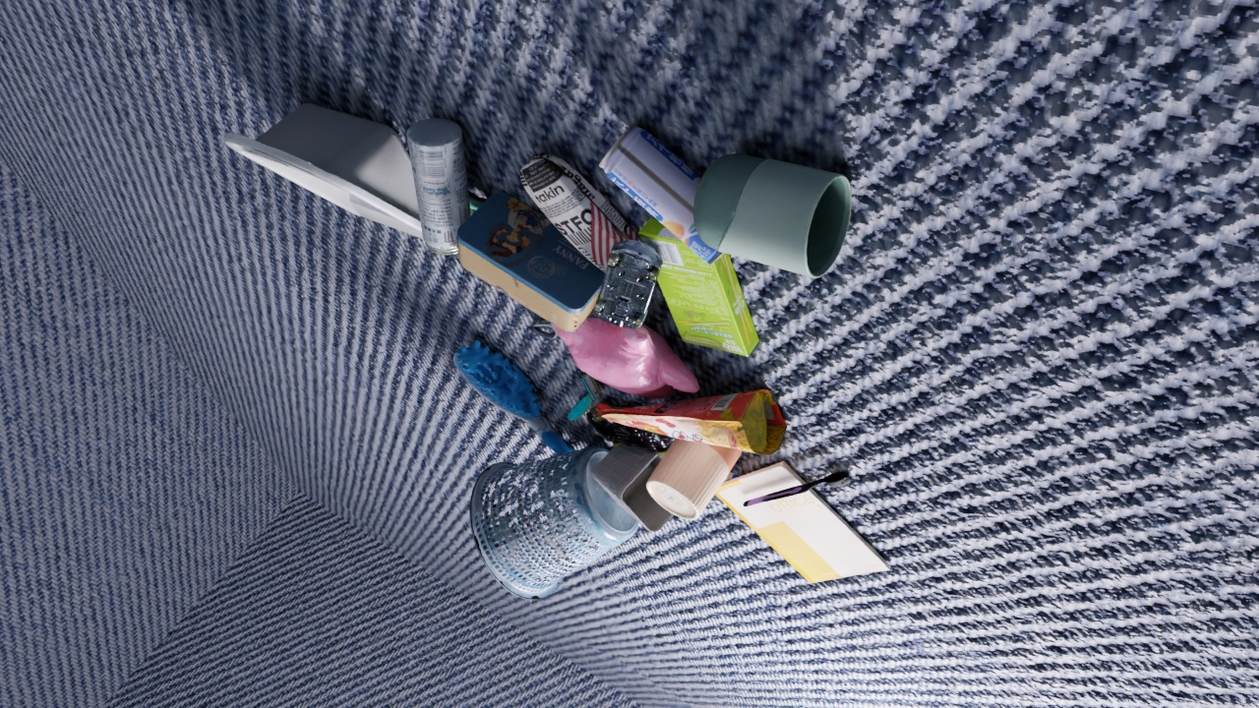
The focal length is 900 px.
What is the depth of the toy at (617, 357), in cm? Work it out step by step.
Endpoints: (553, 328), (698, 389)
Real size ≈ 18.7 cm
Apparent size = √((698 − 553)² + (389 − 328)²) = 157 px
Depth = focal length × real size ÷ apparent size = 900 × 18.7 ÷ 157 = 107.2 cm
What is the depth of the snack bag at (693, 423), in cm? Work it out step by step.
Endpoints: (601, 416), (783, 416)
Real size ≈ 21.5 cm
Apparent size = 783 − 601 = 182 px
Depth = focal length × real size ÷ apparent size = 900 × 21.5 ÷ 182 = 106.3 cm
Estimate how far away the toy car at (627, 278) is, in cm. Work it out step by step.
Endpoints: (641, 241), (617, 326)
Real size ≈ 9.0 cm
Apparent size = √((641 − 617)² + (326 − 241)²) = 88 px
Depth = focal length × real size ÷ apparent size = 900 × 9.0 ÷ 88 = 92.0 cm
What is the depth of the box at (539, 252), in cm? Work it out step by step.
Endpoints: (462, 223), (594, 308)
Real size ≈ 17.4 cm
Apparent size = √((594 − 462)² + (308 − 223)²) = 157 px
Depth = focal length × real size ÷ apparent size = 900 × 17.4 ÷ 157 = 99.7 cm
